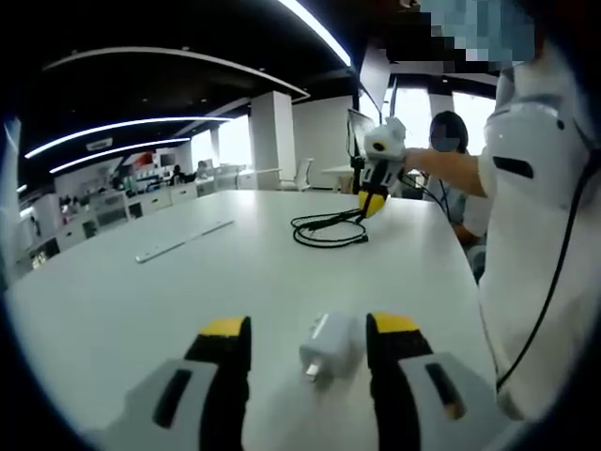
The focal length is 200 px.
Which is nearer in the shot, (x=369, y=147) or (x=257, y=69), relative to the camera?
(x=369, y=147)

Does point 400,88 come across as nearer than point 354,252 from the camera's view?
No

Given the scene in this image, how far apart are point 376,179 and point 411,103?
182.51 inches

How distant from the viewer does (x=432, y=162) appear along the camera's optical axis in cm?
35.4

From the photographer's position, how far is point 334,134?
4390mm

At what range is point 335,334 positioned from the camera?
134 mm

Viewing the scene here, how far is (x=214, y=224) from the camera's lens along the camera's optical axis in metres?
0.534

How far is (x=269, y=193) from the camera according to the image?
0.950 m

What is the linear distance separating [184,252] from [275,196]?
0.528 metres

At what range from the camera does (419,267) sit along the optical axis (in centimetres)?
26.3

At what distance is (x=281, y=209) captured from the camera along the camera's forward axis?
0.627m

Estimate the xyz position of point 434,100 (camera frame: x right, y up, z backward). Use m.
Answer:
(2.979, 2.856, -3.096)

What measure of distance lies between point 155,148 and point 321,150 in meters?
5.601

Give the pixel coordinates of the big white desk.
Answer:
(141, 310)

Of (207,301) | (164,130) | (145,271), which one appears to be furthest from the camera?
(164,130)

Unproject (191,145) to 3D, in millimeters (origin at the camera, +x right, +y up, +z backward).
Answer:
(-4052, 2858, -5827)

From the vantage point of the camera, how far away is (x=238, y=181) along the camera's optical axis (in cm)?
284.9

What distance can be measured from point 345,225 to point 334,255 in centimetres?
14.3
